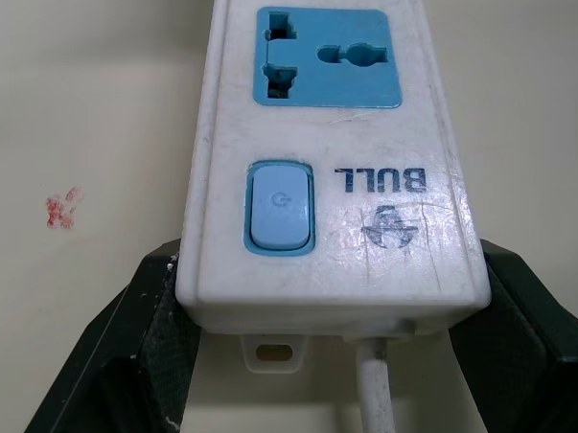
Input: does the point at (404, 255) sit closer to the lens than the point at (262, 387) does
Output: Yes.
Input: What's the range from the camera to the point at (236, 96)?
Output: 8.3 cm.
Input: 5 cm — is the point at (273, 353) closer than that to the camera?
Output: No.
Input: Report the depth value at the point at (243, 102).
Output: 8.2 cm.
